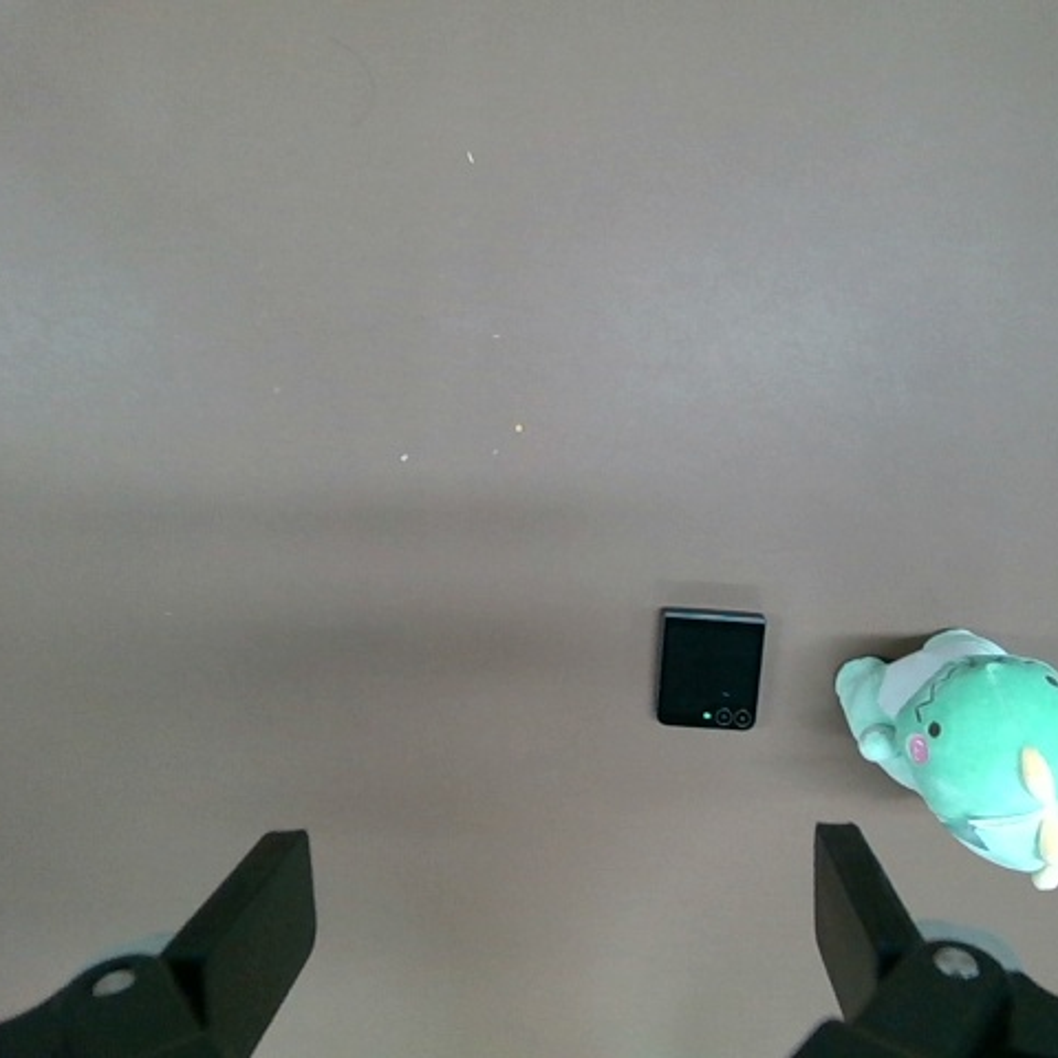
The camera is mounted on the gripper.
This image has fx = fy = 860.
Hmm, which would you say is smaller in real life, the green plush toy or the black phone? the black phone
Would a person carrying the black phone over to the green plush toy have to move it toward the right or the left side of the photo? right
